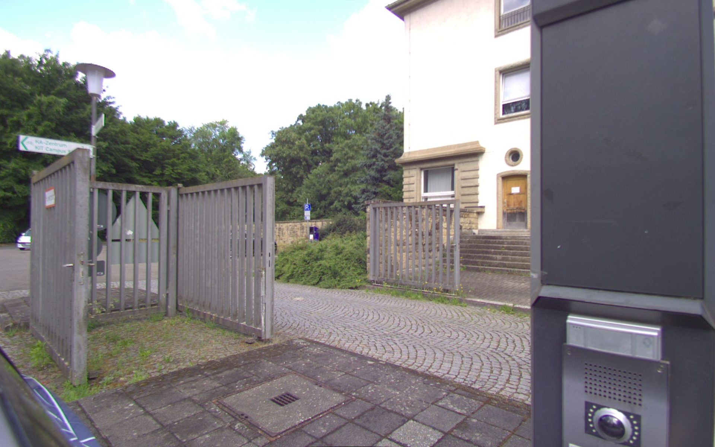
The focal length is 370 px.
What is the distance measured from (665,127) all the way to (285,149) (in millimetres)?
42344

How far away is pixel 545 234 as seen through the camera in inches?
524

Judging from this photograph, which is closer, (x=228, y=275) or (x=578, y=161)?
(x=228, y=275)

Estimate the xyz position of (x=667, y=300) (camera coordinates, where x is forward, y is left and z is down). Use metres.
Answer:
(7.66, -6.51, 1.56)

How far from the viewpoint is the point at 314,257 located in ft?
39.8

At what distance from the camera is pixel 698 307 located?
701 centimetres

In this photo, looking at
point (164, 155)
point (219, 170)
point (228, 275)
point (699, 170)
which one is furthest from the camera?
point (219, 170)

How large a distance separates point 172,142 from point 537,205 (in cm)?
5087

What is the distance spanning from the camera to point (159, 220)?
250 inches

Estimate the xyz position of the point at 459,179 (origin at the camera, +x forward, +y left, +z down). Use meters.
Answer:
(16.17, -4.68, -1.80)

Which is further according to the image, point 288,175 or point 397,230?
point 288,175

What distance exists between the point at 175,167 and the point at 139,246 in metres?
50.1

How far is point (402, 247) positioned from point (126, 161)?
44.0 m

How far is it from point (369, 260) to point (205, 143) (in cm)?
6771

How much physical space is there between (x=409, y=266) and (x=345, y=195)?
26.5m

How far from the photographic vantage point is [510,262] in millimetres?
11635

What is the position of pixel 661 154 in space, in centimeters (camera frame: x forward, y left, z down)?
(1162, -969, -206)

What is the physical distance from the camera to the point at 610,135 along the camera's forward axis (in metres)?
12.5

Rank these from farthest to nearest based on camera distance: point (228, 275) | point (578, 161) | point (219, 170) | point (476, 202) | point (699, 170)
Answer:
1. point (219, 170)
2. point (476, 202)
3. point (578, 161)
4. point (699, 170)
5. point (228, 275)

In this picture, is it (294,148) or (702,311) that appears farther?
(294,148)

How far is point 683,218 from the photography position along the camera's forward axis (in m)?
11.3

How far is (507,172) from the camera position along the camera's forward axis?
14.8 meters

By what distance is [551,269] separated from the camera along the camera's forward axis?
10.7 meters
